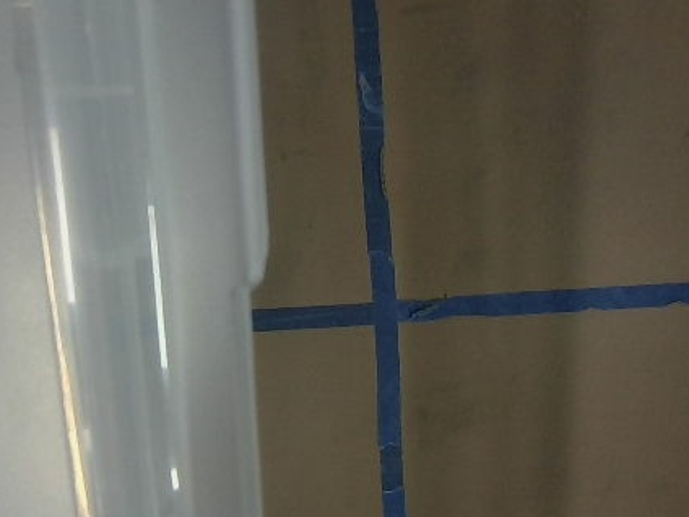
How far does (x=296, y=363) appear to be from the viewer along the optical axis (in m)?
0.320

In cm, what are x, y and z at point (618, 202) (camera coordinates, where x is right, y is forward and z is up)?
(11.1, 30.3, 2.3)

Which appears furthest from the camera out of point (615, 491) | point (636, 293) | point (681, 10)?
point (615, 491)

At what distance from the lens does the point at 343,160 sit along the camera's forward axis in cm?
30.1

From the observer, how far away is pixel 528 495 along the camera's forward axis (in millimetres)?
333

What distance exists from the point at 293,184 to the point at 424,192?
53 millimetres

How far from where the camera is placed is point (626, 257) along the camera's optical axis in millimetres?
308

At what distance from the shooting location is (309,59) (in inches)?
11.50

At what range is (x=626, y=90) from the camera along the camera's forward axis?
0.293 m

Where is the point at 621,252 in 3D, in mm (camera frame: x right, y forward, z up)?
(114, 308, 2)

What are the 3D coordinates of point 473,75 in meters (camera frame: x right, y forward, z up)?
(0.050, 0.292, 0.071)

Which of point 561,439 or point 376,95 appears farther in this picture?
point 561,439

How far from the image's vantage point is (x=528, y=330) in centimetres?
31.6

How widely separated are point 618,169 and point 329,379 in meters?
0.147

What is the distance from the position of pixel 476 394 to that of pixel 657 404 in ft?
0.258

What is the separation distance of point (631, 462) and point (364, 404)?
0.399 ft

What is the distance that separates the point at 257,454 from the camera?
0.329 metres

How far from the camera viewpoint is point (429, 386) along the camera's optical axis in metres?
0.322

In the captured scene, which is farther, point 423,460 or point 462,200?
point 423,460

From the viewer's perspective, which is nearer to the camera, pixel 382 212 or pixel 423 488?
pixel 382 212

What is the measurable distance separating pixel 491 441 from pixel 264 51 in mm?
190

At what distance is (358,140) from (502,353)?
4.28 inches

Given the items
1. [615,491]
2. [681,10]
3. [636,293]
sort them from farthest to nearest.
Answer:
[615,491]
[636,293]
[681,10]
